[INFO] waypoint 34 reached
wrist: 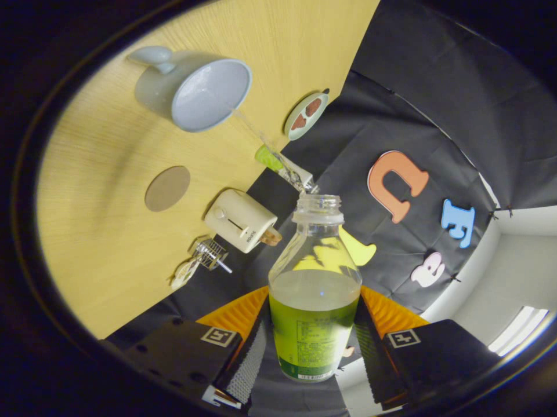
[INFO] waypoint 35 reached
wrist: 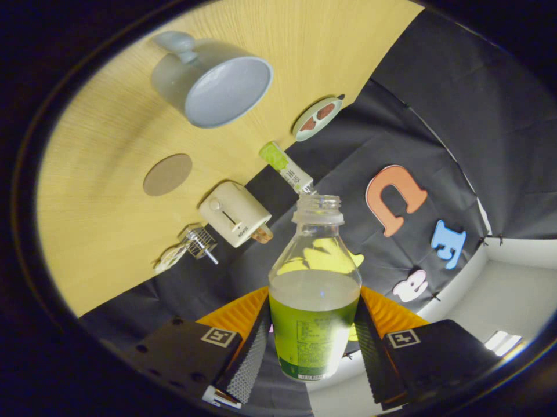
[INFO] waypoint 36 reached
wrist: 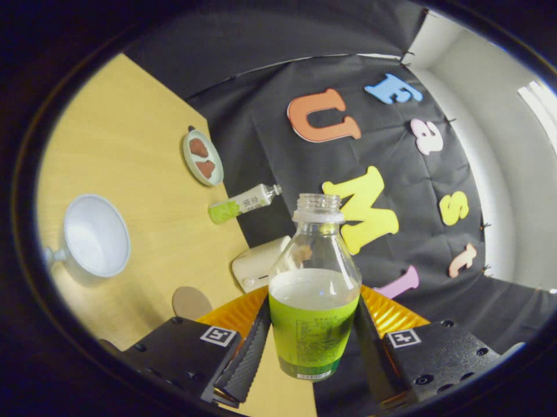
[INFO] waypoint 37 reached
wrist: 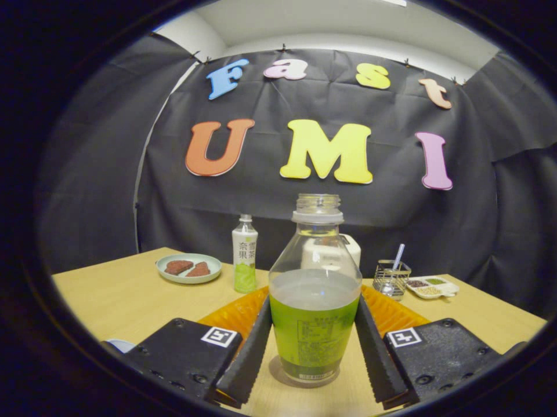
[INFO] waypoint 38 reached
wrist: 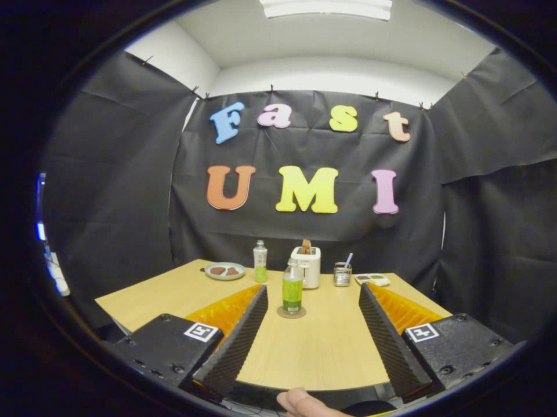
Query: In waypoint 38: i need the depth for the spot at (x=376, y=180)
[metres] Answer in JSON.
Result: {"value_m": 0.976}
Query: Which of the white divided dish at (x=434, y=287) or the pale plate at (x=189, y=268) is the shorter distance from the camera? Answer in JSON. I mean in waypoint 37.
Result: {"value": "white divided dish"}
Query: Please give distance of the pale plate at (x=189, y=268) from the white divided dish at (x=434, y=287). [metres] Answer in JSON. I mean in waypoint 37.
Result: {"value_m": 0.743}
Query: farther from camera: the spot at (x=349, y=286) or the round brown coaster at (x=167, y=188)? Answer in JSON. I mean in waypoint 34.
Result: {"value": "round brown coaster at (x=167, y=188)"}
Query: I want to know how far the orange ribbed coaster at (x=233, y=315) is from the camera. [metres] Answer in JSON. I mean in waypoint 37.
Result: {"value_m": 0.094}
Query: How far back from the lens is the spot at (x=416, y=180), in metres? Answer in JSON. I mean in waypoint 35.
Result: {"value_m": 0.709}
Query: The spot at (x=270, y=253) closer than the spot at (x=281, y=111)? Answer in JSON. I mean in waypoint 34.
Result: {"value": false}
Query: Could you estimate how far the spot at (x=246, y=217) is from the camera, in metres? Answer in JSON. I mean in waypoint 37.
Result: {"value_m": 0.439}
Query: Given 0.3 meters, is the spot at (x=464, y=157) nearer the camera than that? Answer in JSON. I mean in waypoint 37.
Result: {"value": false}
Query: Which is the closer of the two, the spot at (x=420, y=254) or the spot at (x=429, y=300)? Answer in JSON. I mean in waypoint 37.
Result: {"value": "spot at (x=429, y=300)"}
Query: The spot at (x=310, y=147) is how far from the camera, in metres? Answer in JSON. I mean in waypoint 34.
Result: {"value_m": 0.727}
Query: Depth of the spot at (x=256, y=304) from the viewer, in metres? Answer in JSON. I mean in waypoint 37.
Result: {"value_m": 0.112}
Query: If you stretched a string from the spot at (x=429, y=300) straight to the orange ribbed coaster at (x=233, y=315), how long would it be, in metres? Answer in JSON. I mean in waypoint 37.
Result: {"value_m": 0.511}
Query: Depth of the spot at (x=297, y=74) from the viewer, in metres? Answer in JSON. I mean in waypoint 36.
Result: {"value_m": 0.678}
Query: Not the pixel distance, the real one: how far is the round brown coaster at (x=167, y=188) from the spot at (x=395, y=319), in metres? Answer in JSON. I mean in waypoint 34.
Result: {"value_m": 0.399}
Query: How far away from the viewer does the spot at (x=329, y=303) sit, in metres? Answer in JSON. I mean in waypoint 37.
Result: {"value_m": 0.090}
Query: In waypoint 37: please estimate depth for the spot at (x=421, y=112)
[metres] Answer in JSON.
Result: {"value_m": 0.569}
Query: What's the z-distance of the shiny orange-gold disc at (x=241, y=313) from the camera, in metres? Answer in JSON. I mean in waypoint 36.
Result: {"value_m": 0.098}
